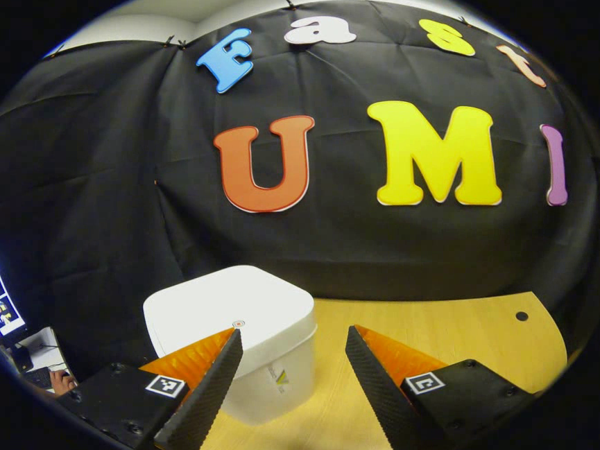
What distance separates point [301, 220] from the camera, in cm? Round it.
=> 58 centimetres
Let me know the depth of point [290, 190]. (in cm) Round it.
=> 57 centimetres
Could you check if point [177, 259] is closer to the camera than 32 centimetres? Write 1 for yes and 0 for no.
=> 0
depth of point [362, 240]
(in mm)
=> 534 millimetres
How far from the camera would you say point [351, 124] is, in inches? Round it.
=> 19 inches
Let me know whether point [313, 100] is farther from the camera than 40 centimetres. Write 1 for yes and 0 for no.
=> 1
